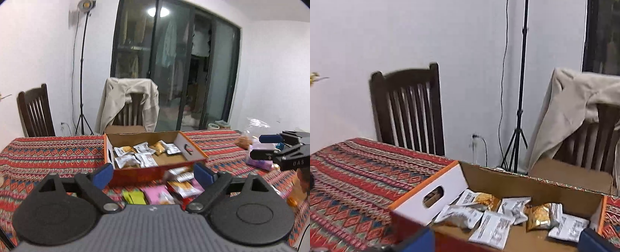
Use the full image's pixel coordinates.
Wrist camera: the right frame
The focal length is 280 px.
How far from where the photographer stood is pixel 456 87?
4.842 ft

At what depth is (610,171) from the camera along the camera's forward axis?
1.129 m

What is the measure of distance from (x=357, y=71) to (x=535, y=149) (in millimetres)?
848

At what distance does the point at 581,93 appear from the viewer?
44.88 inches

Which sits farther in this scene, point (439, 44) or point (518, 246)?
point (439, 44)

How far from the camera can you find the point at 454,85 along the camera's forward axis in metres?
1.458

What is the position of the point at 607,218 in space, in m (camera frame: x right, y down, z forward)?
(0.285, 0.182, 0.485)

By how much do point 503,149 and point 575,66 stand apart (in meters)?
0.784

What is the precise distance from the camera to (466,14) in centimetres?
143.5

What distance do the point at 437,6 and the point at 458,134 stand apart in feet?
2.346

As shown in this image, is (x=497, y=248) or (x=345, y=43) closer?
(x=497, y=248)

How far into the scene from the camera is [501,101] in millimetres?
1873

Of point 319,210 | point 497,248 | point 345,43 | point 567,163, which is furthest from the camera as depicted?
point 567,163

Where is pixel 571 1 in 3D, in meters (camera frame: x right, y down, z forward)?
(0.659, -0.846, 1.604)

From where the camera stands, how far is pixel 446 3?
1.289 meters

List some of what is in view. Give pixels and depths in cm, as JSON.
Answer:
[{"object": "orange cardboard box", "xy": [454, 183], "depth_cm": 57.7}, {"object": "light stand", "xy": [524, 46], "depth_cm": 171.2}]

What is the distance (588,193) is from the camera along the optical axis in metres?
0.467

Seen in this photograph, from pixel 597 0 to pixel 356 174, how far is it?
69.89 inches
